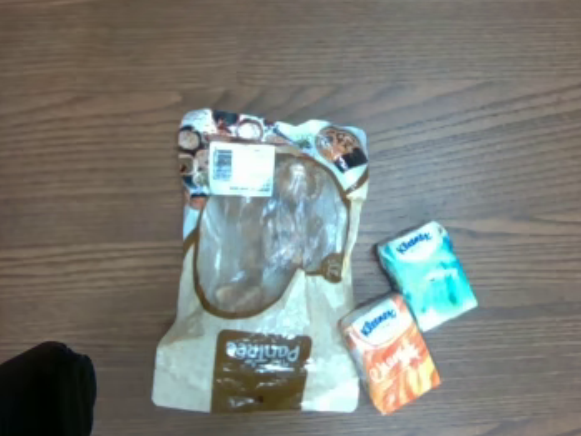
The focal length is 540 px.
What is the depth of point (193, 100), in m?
0.448
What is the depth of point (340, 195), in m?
0.429
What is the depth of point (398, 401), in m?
0.400
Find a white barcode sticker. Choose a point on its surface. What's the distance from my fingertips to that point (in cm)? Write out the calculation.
Where the fingertips would meet: pixel (340, 375), depth ≈ 9.5 cm
White barcode sticker: pixel (240, 160), depth ≈ 41.0 cm
Ahead = object depth - fingertip depth = 41.0 - 9.5 = 31.5 cm
Right of the fingertips ≈ -7.9 cm
Down from the fingertips ≈ -5.2 cm
Total distance = sqrt(ahead^2 + right^2 + down^2) = sqrt(31.5^2 + (-7.9)^2 + (-5.2)^2) = 32.9 cm
